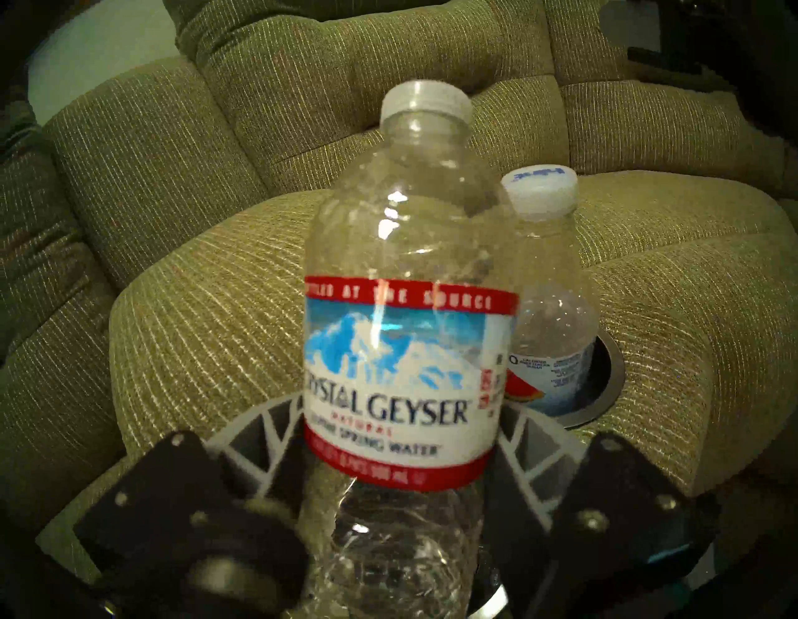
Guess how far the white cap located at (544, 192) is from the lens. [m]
0.125 metres

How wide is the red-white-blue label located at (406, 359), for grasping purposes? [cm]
5.5 centimetres

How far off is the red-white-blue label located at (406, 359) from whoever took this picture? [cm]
6.9 centimetres

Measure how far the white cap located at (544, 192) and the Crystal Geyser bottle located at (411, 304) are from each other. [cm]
9.5 centimetres

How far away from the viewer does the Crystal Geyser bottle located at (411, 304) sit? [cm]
6.9 centimetres

